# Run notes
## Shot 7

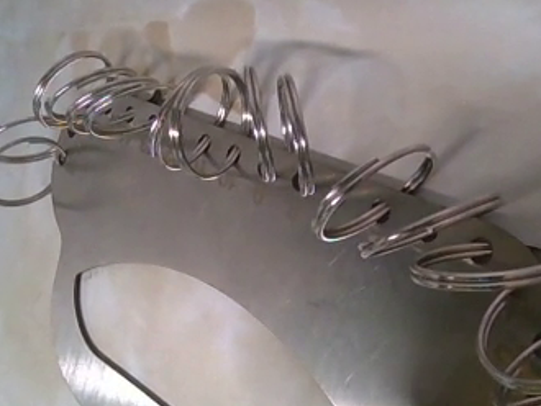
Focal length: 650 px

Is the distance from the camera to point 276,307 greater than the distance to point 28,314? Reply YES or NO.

NO

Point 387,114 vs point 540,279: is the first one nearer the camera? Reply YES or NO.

NO

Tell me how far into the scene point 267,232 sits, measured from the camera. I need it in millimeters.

128 millimeters

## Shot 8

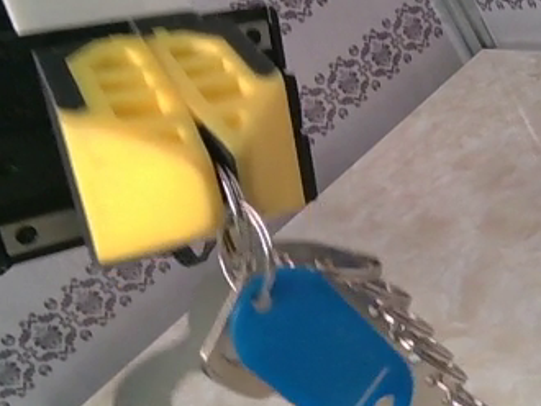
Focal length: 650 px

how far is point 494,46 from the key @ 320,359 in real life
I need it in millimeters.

820 millimeters

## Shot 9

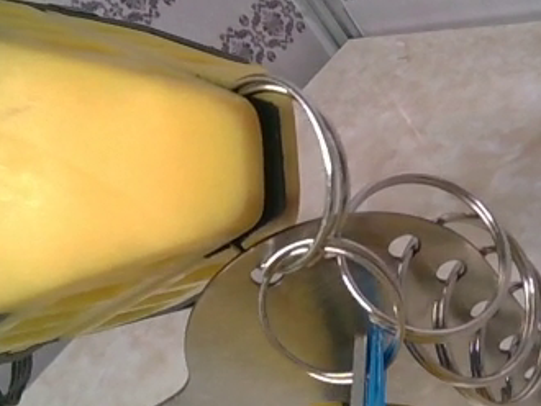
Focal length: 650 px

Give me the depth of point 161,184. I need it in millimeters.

74 millimeters

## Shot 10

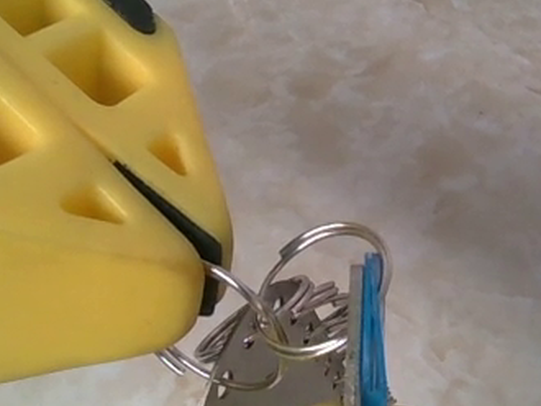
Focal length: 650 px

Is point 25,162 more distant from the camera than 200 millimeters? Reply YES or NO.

NO

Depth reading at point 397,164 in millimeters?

437 millimeters

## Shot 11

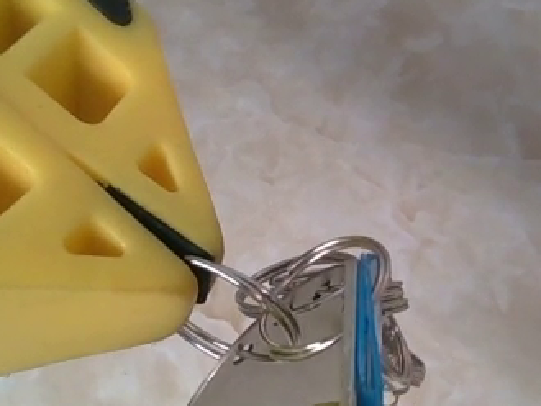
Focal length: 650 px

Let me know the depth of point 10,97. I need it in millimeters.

80 millimeters

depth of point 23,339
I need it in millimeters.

81 millimeters

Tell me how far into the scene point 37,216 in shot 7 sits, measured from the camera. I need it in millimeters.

198 millimeters

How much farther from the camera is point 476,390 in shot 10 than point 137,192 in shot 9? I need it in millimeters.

251 millimeters

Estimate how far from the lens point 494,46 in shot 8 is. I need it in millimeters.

856 millimeters

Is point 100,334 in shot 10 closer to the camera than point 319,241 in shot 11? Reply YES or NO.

YES

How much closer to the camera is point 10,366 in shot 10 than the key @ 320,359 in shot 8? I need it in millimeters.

55 millimeters

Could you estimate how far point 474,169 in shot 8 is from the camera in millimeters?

630 millimeters

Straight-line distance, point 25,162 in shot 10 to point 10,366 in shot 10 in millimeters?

24 millimeters

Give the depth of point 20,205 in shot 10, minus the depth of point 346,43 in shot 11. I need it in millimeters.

-353 millimeters

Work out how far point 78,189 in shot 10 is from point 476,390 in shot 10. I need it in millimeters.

299 millimeters

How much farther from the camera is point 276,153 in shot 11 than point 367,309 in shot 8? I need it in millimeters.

256 millimeters

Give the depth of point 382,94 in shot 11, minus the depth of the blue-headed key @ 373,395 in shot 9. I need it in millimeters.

317 millimeters

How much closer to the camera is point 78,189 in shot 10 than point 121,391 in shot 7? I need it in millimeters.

87 millimeters

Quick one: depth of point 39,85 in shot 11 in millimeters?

86 millimeters

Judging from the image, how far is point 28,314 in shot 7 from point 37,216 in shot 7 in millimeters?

28 millimeters

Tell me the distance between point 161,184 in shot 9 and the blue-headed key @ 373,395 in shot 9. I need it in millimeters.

37 millimeters

